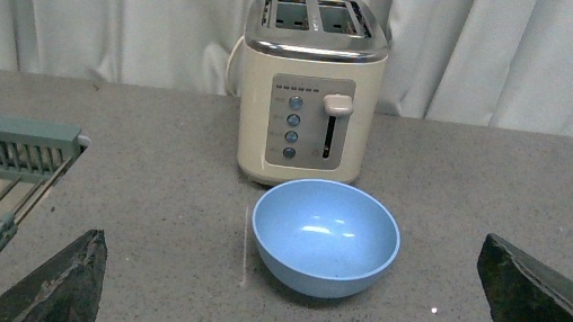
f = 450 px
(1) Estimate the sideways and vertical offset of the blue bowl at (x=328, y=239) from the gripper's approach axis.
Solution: Right: 7.5 centimeters, then down: 23.3 centimeters.
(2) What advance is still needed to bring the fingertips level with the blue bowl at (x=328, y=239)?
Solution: 28.6 centimeters.
